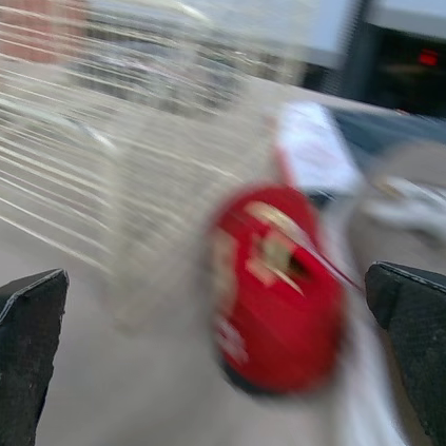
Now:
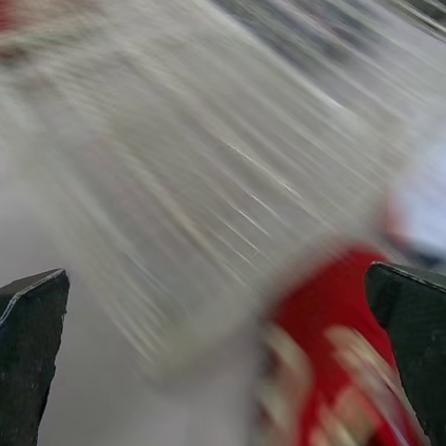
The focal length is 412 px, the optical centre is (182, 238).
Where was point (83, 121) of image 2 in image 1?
[11, 167]
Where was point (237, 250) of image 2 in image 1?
[164, 223]
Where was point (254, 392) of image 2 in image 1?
[207, 310]
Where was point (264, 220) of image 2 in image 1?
[181, 202]
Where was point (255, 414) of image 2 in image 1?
[213, 326]
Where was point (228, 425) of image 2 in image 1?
[190, 337]
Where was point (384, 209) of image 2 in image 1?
[277, 179]
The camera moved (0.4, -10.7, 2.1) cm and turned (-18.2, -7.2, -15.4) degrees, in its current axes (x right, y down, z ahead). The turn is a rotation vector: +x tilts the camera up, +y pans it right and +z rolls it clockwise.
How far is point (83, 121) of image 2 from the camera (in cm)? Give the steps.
Match in image 1: (11, 167)
Lens distortion: small
With the camera's turn undone = (11, 167) rotated by (18.2, 7.2, 15.4) degrees = (96, -15)
Shift in y = -15 − 121 = -136 px
Pixels from centre = -15 − 238 = -253 px
Depth = (focal length × move down − pixels from centre × move ahead) ÷ shift = (412 × (-10.7) − (-253) × 2.1) ÷ (-136) = (-4408.4 − (-531.3)) ÷ (-136) = -3877.1 ÷ (-136) = 28.5 cm
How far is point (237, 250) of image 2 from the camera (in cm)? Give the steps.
Match in image 1: (164, 223)
Lens distortion: small
With the camera's turn undone = (164, 223) rotated by (18.2, 7.2, 15.4) degrees = (240, 90)
Shift in y = 90 − 250 = -160 px
Pixels from centre = 90 − 238 = -148 px
Depth = (focal length × move down − pixels from centre × move ahead) ÷ shift = (412 × (-10.7) − (-148) × 2.1) ÷ (-160) = (-4408.4 − (-310.8)) ÷ (-160) = -4097.6 ÷ (-160) = 25.6 cm
